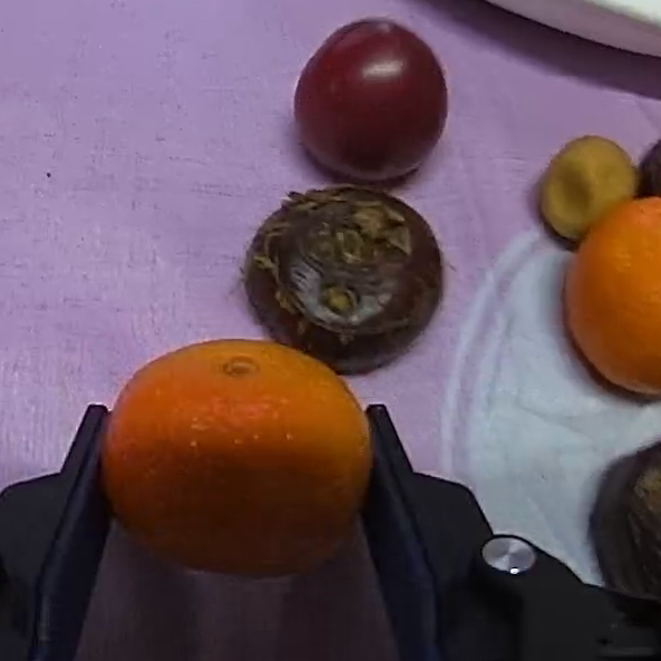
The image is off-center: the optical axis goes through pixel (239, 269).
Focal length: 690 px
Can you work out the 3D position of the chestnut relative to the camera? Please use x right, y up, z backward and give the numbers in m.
(0.022, -0.004, -0.136)
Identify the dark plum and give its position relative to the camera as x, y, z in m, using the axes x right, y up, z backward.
(0.030, 0.036, -0.151)
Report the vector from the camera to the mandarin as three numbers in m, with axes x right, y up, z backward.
(0.000, -0.028, -0.095)
